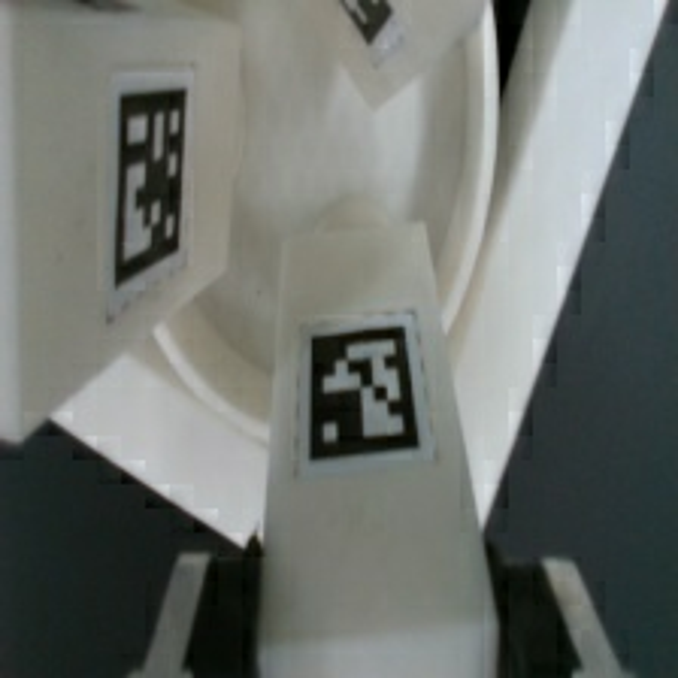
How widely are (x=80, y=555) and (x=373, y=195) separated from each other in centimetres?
13.4

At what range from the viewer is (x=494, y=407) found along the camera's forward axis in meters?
0.133

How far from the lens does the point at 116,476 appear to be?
173 mm

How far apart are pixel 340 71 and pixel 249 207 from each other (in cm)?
3.5

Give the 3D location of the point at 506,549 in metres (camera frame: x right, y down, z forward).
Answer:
(0.060, 0.045, 0.176)

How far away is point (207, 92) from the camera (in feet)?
0.348

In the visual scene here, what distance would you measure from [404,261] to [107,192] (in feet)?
0.182

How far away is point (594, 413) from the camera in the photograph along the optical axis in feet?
0.543

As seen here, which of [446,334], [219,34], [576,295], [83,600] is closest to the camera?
[219,34]

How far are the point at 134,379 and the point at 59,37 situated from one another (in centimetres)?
7.6

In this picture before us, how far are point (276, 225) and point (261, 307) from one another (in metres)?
0.016

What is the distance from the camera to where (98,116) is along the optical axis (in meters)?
0.076

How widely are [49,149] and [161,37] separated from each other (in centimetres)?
2.7

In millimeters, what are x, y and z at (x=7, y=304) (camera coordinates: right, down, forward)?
(-46, -2, 66)

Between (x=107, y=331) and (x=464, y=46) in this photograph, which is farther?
(x=464, y=46)

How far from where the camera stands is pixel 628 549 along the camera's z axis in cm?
17.6

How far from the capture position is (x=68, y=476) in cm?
17.4

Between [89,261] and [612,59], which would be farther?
[612,59]

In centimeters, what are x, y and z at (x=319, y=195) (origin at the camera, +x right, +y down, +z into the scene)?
(-0.7, -2.4, 14.4)

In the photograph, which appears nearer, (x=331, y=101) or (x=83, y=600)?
(x=331, y=101)

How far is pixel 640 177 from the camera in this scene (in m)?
0.150

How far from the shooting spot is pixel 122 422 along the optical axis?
0.448 feet

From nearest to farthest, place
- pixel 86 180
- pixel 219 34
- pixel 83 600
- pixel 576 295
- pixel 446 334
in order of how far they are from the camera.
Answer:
1. pixel 86 180
2. pixel 219 34
3. pixel 446 334
4. pixel 576 295
5. pixel 83 600
